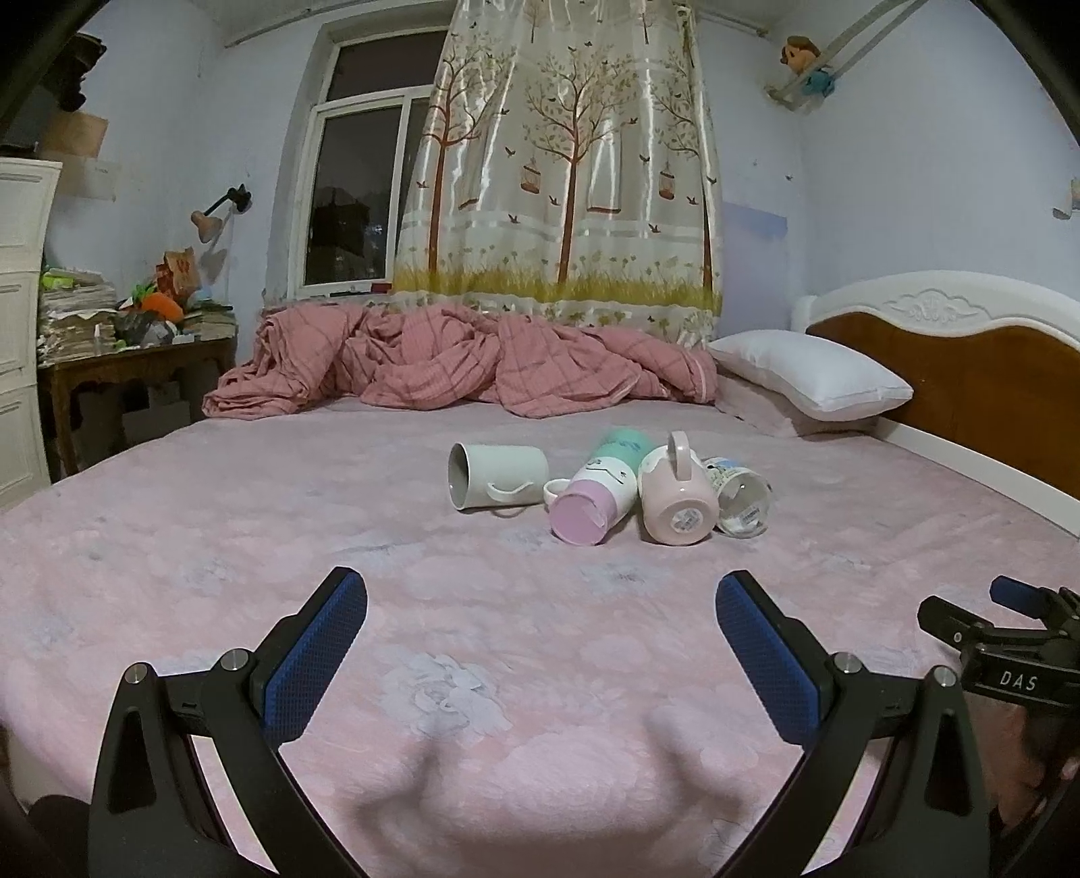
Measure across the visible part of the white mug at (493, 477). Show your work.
Actual size ≈ 13.2 cm
Opposite edges: (447, 477), (549, 477)
Size in the image = 549 - 447 = 102 px
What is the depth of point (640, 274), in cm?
133.8
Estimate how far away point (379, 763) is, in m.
0.155
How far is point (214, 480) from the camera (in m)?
0.507
